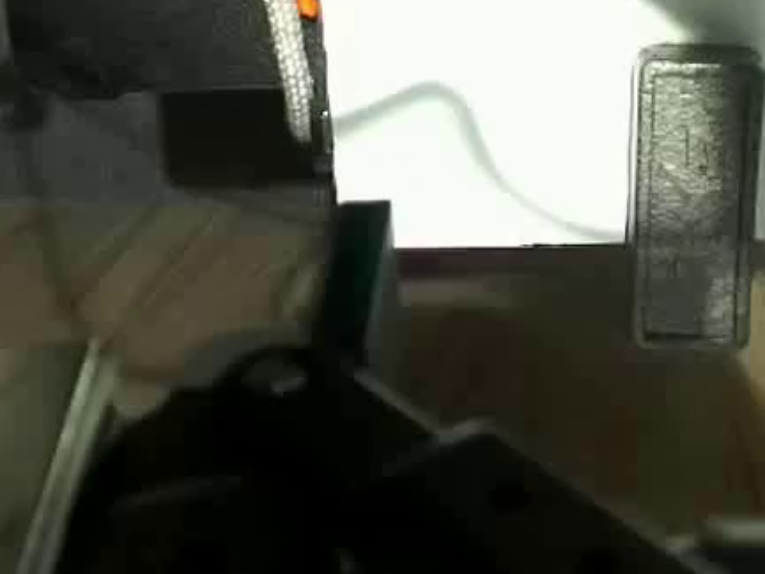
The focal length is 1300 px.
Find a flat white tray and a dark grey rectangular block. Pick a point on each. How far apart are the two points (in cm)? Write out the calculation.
Flat white tray: pixel (535, 22), depth ≈ 54.7 cm
Dark grey rectangular block: pixel (696, 199), depth ≈ 55.7 cm
Offset in the image plane ≈ 10.2 cm
Depth offset = 55.7 − 54.7 = 1.0 cm
Straight-line distance = √(offset in the image plane² + depth offset²) = √(10.2² + 1.0²) = 10.2 cm
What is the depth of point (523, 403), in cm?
106.9
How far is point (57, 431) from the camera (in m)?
0.103
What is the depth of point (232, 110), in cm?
154.1
